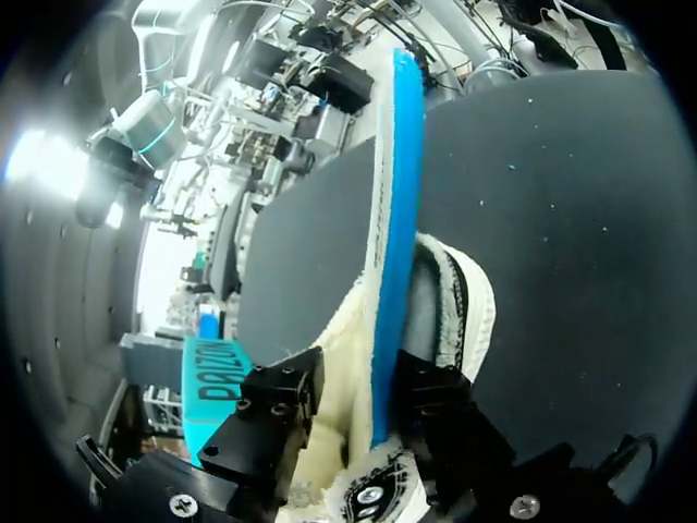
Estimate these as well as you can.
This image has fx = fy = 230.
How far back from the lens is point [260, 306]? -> about 43.3cm
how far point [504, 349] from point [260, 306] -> about 42.9cm
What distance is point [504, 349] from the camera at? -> about 10.5cm
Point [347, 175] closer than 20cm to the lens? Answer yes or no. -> no
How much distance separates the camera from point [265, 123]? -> about 167.5cm
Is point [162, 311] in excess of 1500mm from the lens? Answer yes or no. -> yes
